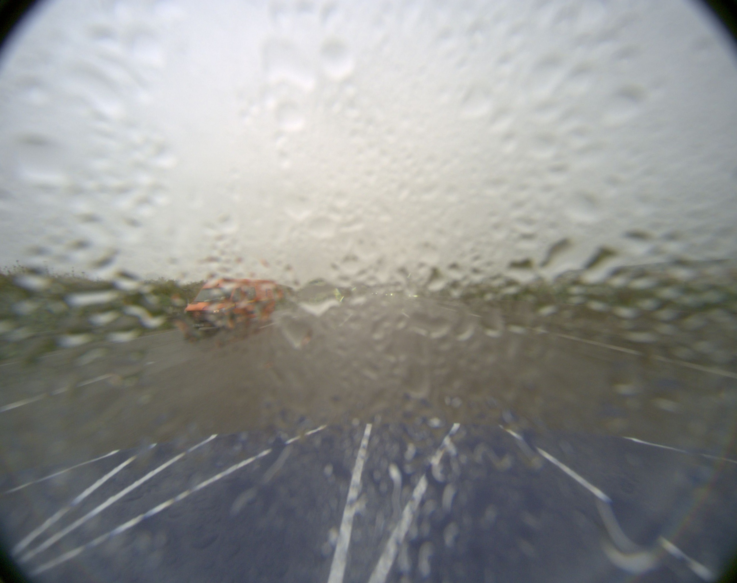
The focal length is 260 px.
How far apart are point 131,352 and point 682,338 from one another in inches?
593

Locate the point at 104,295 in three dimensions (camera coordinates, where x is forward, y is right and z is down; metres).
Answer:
(15.98, -16.37, 0.03)

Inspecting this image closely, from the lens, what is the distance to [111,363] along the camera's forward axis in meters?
7.08

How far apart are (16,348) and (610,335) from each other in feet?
60.1

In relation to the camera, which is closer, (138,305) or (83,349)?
(83,349)

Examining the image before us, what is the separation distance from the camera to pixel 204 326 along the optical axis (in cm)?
1161

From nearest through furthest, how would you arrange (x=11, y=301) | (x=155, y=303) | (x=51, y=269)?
(x=11, y=301) → (x=51, y=269) → (x=155, y=303)

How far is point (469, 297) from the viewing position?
63.9ft

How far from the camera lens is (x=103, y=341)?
1156cm

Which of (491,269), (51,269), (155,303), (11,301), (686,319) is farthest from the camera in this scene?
(155,303)

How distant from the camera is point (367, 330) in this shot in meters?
11.1

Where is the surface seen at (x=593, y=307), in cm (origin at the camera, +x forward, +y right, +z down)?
(869, 752, 43)

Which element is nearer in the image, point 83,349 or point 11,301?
point 83,349

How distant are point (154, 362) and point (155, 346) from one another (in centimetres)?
317

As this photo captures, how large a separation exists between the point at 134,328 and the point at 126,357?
20.0ft

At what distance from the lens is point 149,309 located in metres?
17.8

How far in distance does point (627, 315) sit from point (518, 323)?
197 inches

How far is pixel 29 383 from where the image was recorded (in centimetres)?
553

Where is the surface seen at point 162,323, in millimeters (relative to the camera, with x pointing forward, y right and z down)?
(14148, -11343, 1582)

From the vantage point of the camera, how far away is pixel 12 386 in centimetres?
544

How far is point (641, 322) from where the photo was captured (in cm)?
662

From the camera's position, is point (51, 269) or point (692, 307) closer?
point (692, 307)

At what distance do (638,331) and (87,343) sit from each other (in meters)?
20.4
